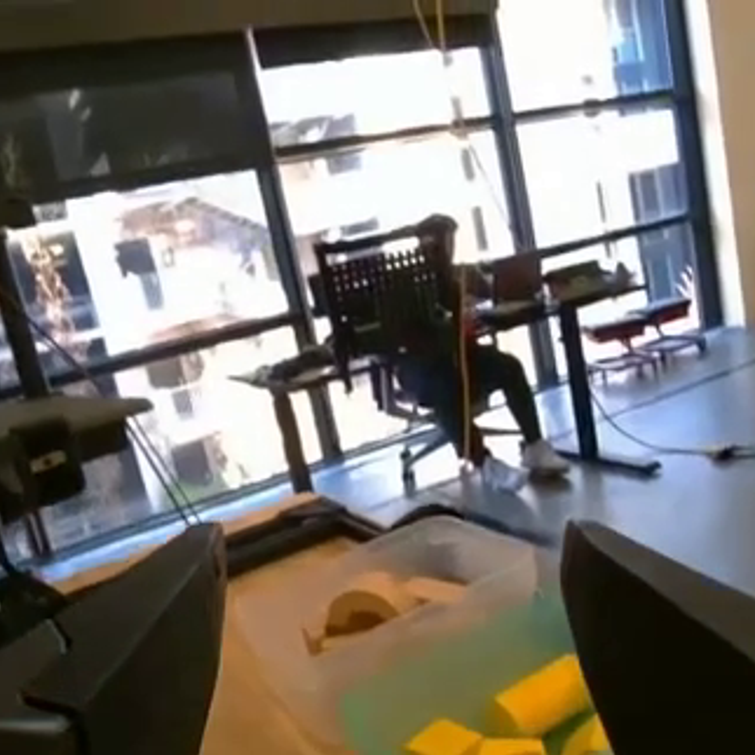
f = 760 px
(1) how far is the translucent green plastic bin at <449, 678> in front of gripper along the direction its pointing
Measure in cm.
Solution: 25.2
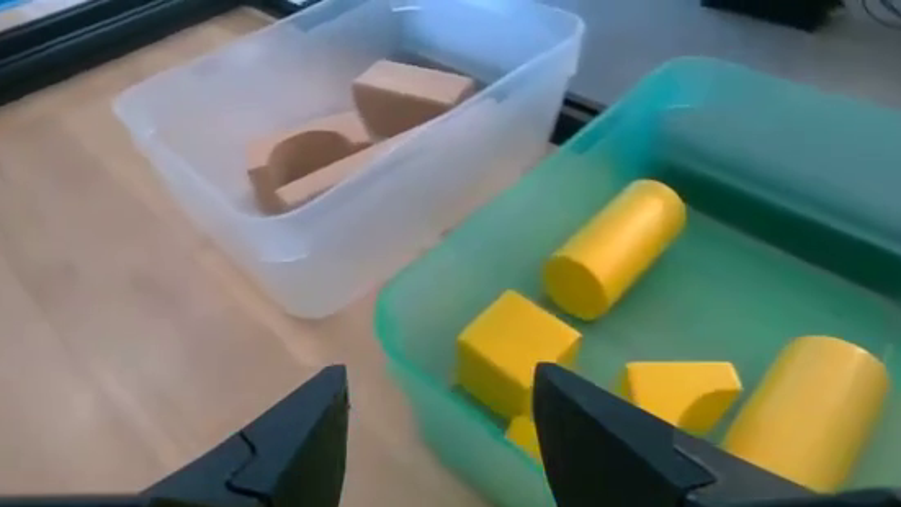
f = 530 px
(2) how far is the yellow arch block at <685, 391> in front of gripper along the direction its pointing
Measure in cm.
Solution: 2.8
